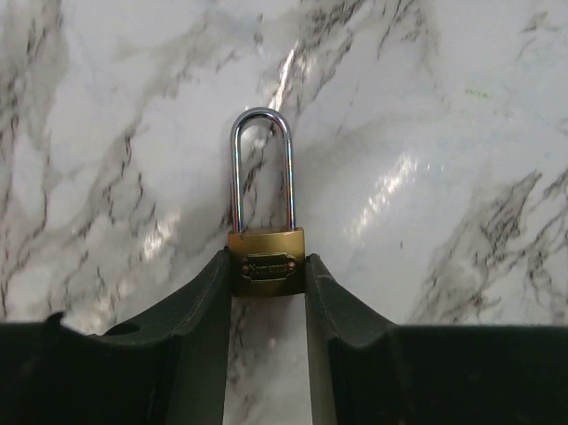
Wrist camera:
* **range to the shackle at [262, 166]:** 6.0 inches
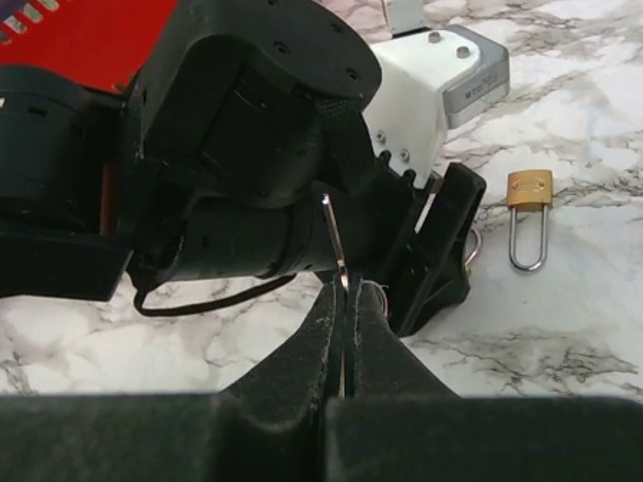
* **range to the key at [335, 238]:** 10.3 inches
